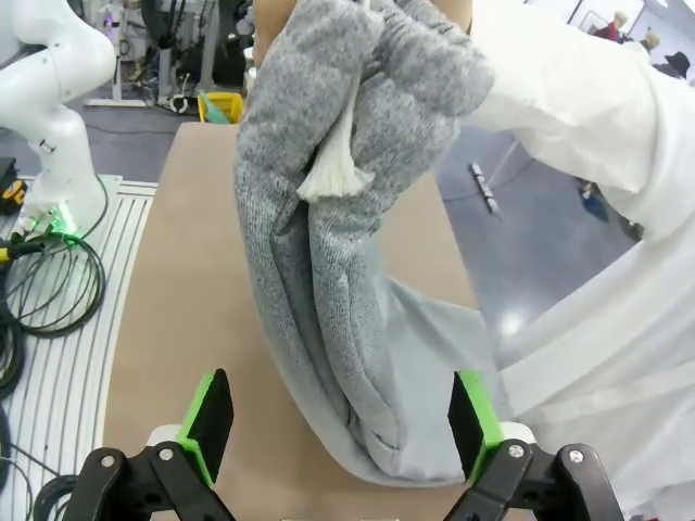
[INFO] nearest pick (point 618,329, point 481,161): point 618,329
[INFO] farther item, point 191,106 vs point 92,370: point 191,106
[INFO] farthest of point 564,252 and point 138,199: point 564,252
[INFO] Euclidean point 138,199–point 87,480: 85.7 cm
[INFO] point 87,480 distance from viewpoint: 7.2 cm
